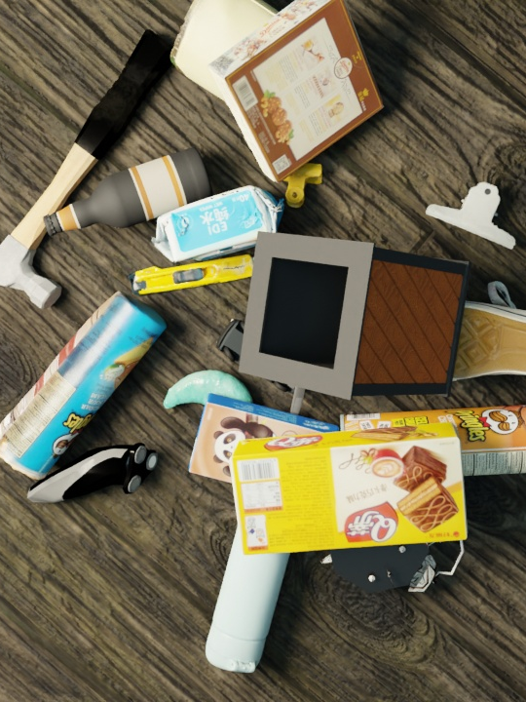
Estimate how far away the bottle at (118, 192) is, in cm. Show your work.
Opposite edges: (45, 226), (206, 172)
True size across the view ~ 18.4 cm
Apparent size = sqrt((206 - 45)**2 + (226 - 172)**2) = 170 px
Focal length ~ 890 px
Distance = focal length * true size / apparent size = 890 * 18.4 / 170 = 96.3 cm
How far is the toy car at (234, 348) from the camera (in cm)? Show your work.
Opposite edges: (232, 319), (286, 392)
True size across the view ~ 10.2 cm
Apparent size = sqrt((286 - 232)**2 + (392 - 319)**2) = 91 px
Distance = focal length * true size / apparent size = 890 * 10.2 / 91 = 99.8 cm
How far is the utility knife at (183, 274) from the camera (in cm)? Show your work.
Opposite edges: (130, 282), (252, 267)
True size across the view ~ 13.9 cm
Apparent size = sqrt((252 - 130)**2 + (282 - 267)**2) = 123 px
Distance = focal length * true size / apparent size = 890 * 13.9 / 123 = 100.6 cm
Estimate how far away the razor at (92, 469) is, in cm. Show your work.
Opposite edges: (32, 484), (155, 468)
True size across the view ~ 14.2 cm
Apparent size = sqrt((155 - 32)**2 + (484 - 468)**2) = 124 px
Distance = focal length * true size / apparent size = 890 * 14.2 / 124 = 101.9 cm
